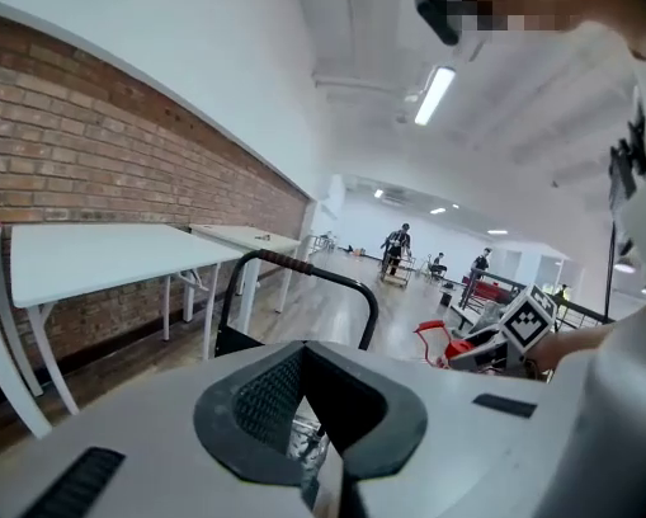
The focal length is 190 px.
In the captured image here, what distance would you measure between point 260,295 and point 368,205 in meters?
4.039

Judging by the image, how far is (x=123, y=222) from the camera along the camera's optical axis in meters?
0.636

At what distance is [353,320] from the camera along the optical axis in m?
2.188

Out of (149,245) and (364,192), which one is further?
(364,192)

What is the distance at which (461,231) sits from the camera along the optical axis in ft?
15.009

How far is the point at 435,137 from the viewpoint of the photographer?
310.6cm

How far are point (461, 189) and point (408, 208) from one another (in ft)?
5.736

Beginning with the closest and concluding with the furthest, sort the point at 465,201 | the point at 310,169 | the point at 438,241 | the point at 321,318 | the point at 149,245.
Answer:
the point at 149,245 < the point at 321,318 < the point at 310,169 < the point at 465,201 < the point at 438,241

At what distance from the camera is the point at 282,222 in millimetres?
2732

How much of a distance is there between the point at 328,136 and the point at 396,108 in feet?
4.190

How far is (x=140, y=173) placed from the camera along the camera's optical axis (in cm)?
64.4

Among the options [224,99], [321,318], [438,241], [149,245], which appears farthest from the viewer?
[438,241]

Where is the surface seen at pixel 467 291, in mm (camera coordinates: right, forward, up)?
(2985, 3527, -675)

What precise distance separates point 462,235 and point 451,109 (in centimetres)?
325.8

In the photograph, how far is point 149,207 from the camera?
0.759m

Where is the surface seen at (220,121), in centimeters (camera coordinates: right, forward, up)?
(-59.5, 88.9, 82.9)

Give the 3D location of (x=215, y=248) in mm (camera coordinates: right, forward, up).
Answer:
(-476, 767, 46)

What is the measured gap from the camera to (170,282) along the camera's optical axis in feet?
3.482

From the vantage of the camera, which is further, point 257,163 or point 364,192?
point 364,192

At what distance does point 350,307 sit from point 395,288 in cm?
212.4

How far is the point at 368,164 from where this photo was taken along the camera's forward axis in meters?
3.445

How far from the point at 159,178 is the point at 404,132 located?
4.019 metres

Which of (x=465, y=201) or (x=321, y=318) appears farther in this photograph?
(x=465, y=201)
